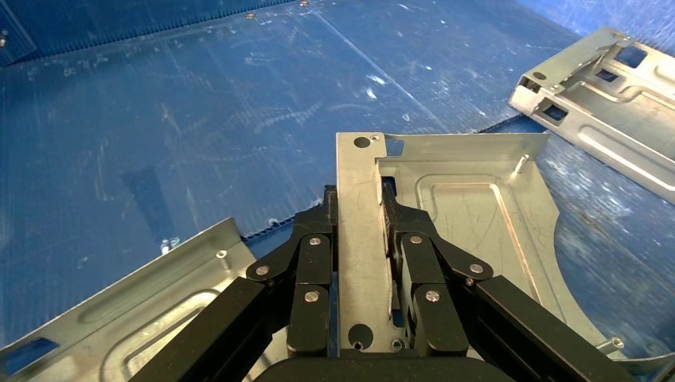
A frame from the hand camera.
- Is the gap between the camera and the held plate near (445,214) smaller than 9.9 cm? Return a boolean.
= False
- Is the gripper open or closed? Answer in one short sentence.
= The gripper is closed on the upright flange of a metal part.
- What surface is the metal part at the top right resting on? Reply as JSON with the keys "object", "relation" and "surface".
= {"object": "metal part at the top right", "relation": "on", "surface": "scuffed blue sheet"}
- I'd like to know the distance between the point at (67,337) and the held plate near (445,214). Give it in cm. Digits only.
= 17.7
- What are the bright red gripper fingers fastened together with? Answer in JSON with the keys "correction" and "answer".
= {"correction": "The gripper fingers are black, not bright red.", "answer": "Round metal pins or screws can be seen at their joints."}
